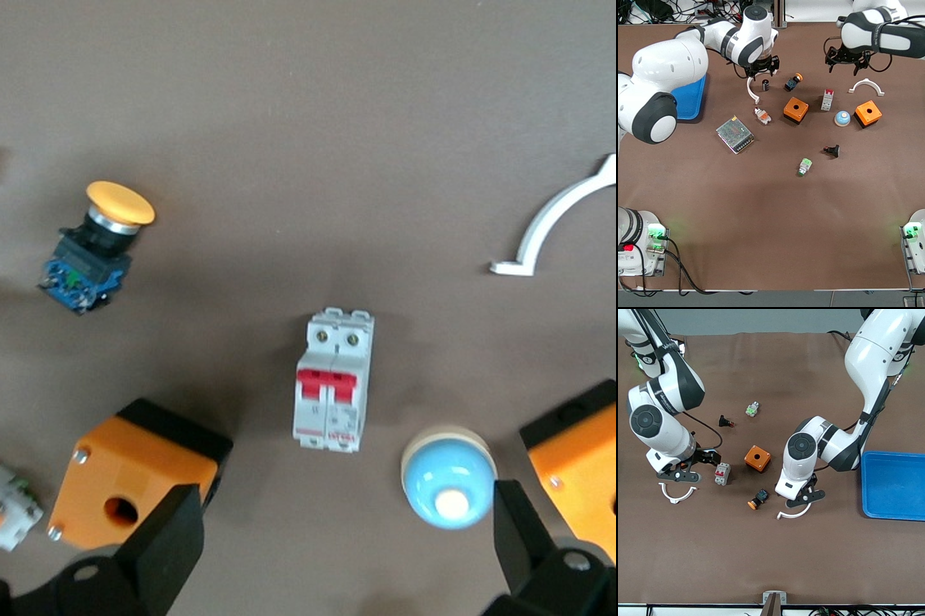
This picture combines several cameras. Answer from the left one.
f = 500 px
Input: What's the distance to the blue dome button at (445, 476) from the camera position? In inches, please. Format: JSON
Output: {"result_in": 11.9}
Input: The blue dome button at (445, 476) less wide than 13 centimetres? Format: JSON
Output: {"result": true}
